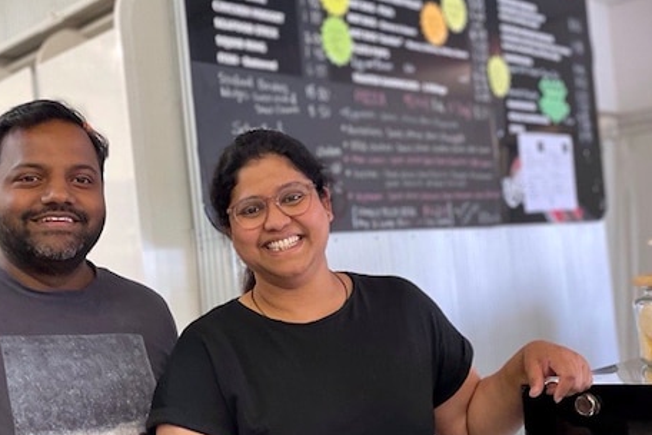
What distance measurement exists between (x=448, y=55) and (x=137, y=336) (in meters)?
1.77

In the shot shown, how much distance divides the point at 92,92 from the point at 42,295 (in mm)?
837

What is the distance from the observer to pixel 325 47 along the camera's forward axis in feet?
7.96

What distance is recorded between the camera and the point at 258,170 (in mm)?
1364

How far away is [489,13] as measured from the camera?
3075 mm

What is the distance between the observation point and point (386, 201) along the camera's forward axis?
2.52 metres

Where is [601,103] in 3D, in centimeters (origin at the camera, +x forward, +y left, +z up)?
(414, -121, 50)

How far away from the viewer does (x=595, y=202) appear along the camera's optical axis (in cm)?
344

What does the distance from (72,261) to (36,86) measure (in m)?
1.04

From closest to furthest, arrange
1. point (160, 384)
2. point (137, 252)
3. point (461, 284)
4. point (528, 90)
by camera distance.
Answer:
1. point (160, 384)
2. point (137, 252)
3. point (461, 284)
4. point (528, 90)

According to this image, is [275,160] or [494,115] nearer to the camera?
[275,160]

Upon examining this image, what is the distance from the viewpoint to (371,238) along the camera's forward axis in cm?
243

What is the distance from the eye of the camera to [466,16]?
297cm

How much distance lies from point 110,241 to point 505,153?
152cm

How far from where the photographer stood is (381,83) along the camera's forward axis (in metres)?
2.60

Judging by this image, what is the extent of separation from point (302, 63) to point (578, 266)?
1443 mm

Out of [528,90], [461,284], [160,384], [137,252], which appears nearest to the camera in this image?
[160,384]

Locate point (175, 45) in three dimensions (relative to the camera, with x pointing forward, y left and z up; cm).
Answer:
(209, 35, 40)

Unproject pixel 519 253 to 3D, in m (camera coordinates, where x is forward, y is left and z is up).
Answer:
(2.98, -0.62, -0.12)

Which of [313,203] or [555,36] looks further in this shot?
[555,36]

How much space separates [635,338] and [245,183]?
280cm

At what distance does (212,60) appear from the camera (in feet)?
6.90

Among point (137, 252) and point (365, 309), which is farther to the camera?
point (137, 252)
